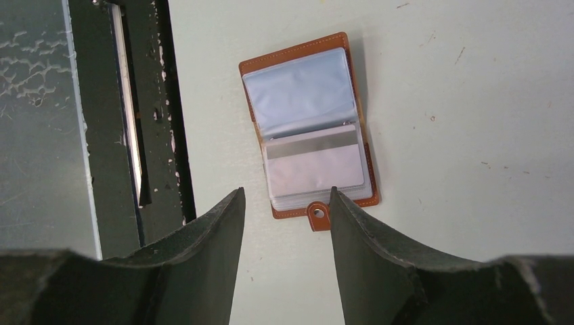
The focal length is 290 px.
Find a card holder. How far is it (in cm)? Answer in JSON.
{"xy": [305, 111], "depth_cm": 26.7}
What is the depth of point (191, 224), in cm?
9.7
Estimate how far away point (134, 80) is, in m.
0.333
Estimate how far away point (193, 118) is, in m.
0.317
